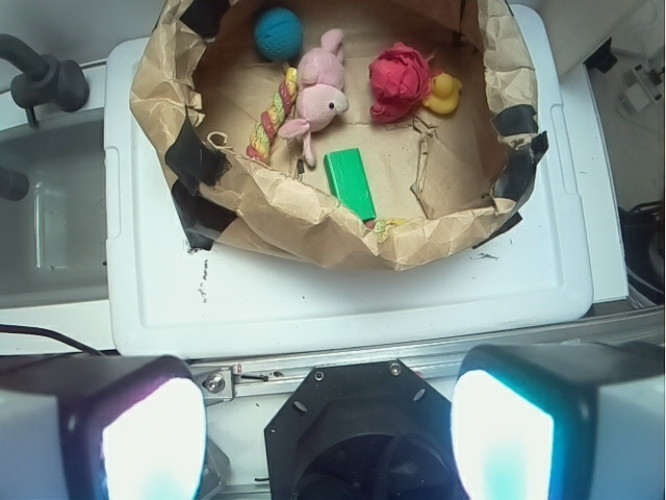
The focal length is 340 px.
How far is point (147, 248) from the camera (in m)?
0.290
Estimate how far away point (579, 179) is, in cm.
29.4
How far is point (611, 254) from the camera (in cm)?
28.8
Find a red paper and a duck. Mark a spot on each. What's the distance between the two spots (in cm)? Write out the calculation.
Red paper: pixel (400, 81), depth ≈ 25.2 cm
Duck: pixel (445, 96), depth ≈ 27.9 cm
Offset in the image plane ≈ 4.5 cm
Depth offset = 27.9 − 25.2 = 2.7 cm
Total distance = √(offset in the image plane² + depth offset²) = √(4.5² + 2.7²) = 5.2 cm
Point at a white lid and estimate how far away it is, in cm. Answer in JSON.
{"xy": [343, 296], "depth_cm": 28.6}
